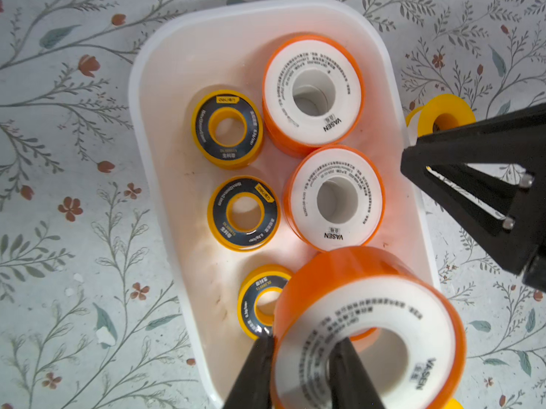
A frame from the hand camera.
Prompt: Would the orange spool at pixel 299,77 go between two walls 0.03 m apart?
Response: no

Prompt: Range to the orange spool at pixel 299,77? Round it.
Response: 18 cm

